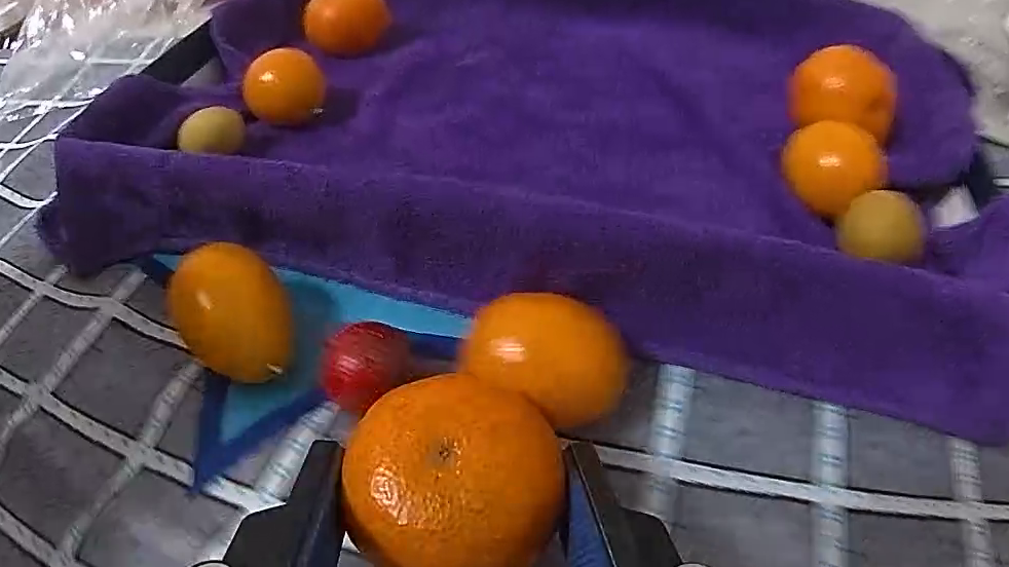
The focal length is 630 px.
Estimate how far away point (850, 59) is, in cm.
18.3
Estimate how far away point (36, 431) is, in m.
0.15
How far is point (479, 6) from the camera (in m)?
0.30
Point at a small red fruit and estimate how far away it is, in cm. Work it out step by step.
Position in the image: (368, 357)
Endpoints: (325, 392), (400, 332)
Size in the image = √((400 − 325)² + (392 − 332)²) = 96 px
Physical size ≈ 2.3 cm
Depth = focal length × physical size / size in the image = 630 × 2.3 / 96 = 15.1 cm
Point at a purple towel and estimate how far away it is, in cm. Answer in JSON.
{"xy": [556, 120], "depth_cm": 23.0}
